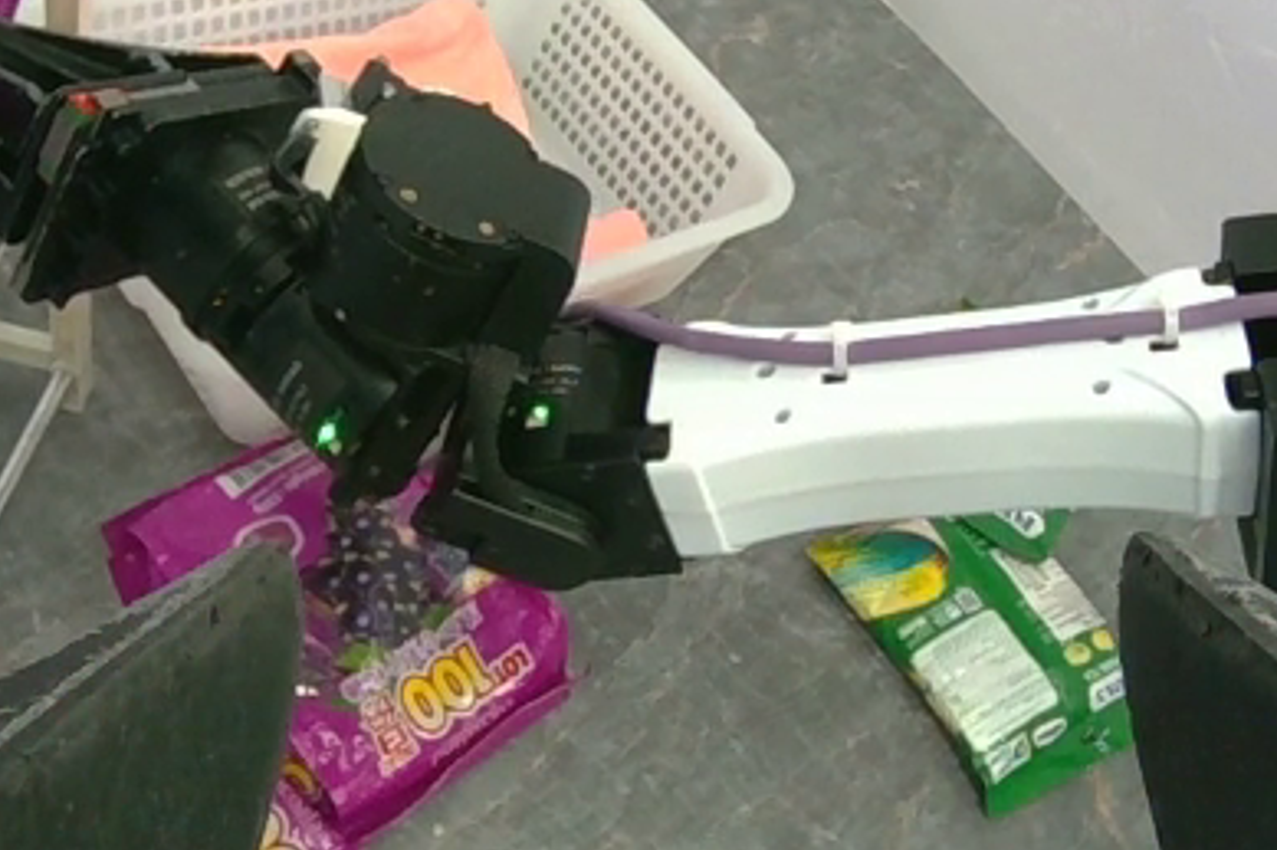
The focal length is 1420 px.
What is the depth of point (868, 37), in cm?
109.1
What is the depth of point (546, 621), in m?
0.61
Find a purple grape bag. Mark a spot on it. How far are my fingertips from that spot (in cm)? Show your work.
Where the fingertips would meet: at (703, 567), depth: about 14.9 cm
Purple grape bag: at (434, 638), depth: about 58.5 cm
Ahead = object depth - fingertip depth = 58.5 - 14.9 = 43.6 cm
Right of the fingertips: about -11.6 cm
Down from the fingertips: about 8.4 cm
Total distance = sqrt(ahead^2 + right^2 + down^2) = sqrt(43.6^2 + (-11.6)^2 + 8.4^2) = 45.9 cm
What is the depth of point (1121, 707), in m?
0.73
